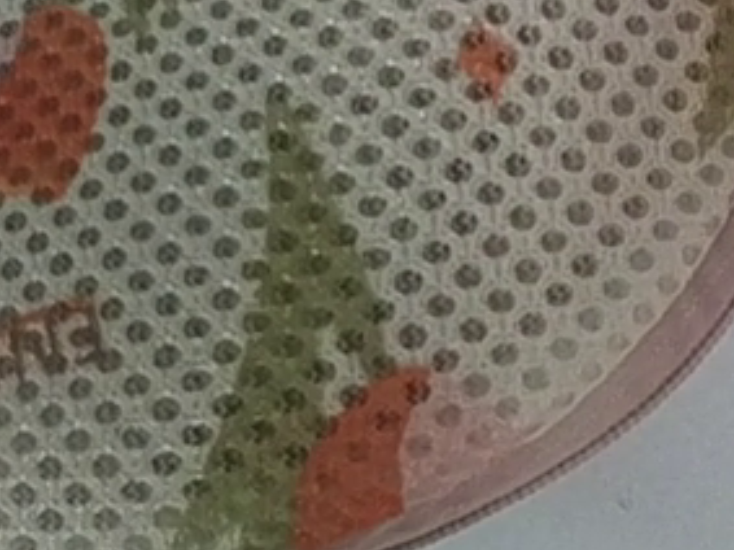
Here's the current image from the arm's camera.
| camera range to the laundry bag at [234, 97] | 3in. |
| farther of the spot at [447, 1] and the spot at [623, 473] | The spot at [623, 473]. |
| the spot at [68, 517] depth (from camera) | 3in. |
| the spot at [348, 380] depth value | 3in. |
| depth reading for the spot at [483, 55] | 3in. |
| range to the spot at [149, 346] | 3in. |
